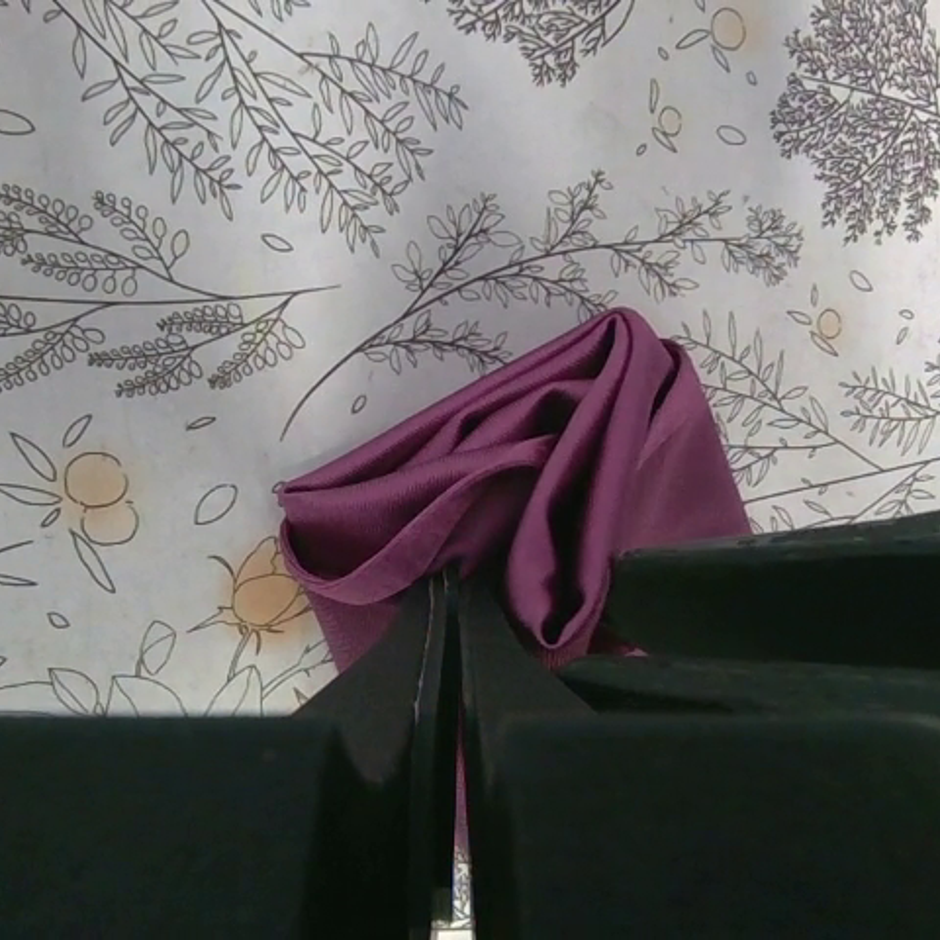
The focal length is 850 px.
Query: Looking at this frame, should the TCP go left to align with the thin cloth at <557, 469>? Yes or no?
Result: no
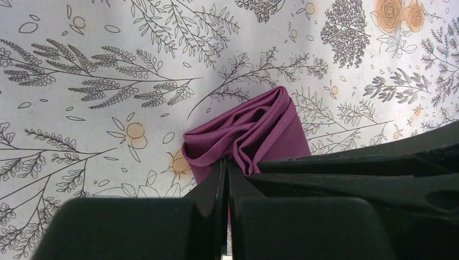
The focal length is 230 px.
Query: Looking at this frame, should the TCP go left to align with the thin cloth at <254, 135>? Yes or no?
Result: no
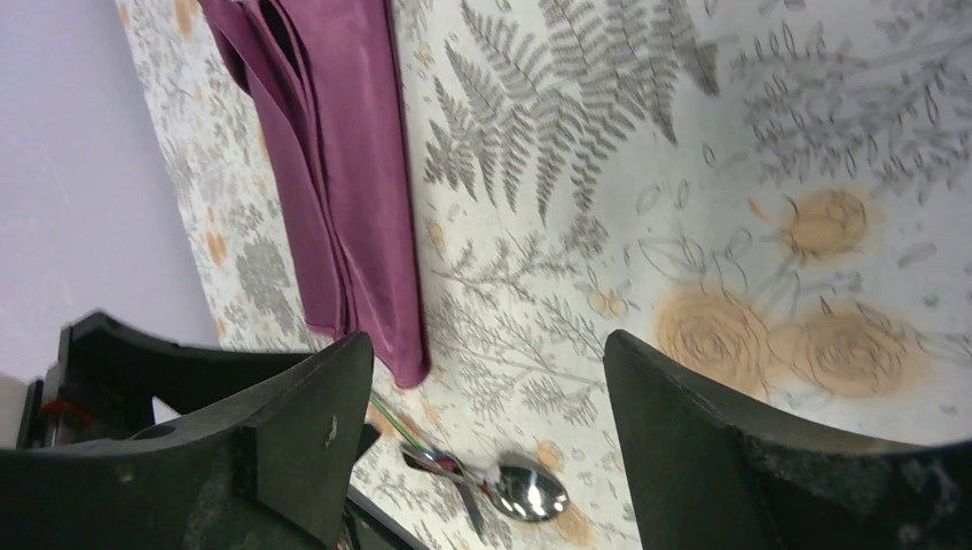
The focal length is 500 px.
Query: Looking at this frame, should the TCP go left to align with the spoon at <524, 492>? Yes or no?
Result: no
